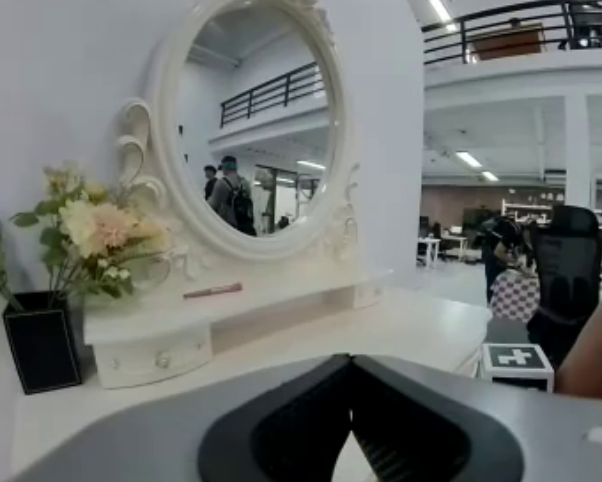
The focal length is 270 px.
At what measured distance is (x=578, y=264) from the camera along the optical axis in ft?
3.237

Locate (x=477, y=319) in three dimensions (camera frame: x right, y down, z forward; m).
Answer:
(0.470, 0.224, 0.615)

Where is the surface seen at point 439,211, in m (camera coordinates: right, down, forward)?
(3.554, -0.740, 6.222)

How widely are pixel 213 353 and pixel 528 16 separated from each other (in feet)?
15.082

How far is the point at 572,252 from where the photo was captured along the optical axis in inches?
39.69

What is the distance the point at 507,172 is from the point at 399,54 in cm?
595.2

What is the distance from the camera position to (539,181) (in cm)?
452.7

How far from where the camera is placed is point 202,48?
476 mm

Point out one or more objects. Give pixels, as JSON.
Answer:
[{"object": "oval mirror", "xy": [254, 140]}]

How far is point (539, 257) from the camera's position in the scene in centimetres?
112.9

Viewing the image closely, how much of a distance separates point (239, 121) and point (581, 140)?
294.2 centimetres

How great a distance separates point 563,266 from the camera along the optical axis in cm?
103.6

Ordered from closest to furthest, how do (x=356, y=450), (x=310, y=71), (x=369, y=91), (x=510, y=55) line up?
(x=356, y=450) < (x=310, y=71) < (x=369, y=91) < (x=510, y=55)

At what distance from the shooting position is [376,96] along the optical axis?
88.6 centimetres

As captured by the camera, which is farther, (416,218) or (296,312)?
(416,218)

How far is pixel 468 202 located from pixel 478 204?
279mm

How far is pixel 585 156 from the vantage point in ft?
5.024

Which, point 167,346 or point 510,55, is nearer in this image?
point 167,346
